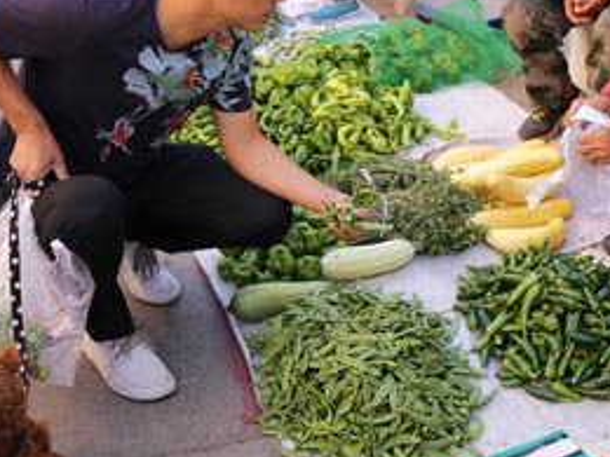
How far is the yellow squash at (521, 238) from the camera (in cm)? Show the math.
Edges: (485, 240), (567, 228)
True size ≈ 30.9 cm
Size in the image = √((567 − 485)² + (240 − 228)²) = 83 px
Focal length ≈ 980 px
Depth = focal length × true size ÷ size in the image = 980 × 30.9 ÷ 83 = 364.8 cm
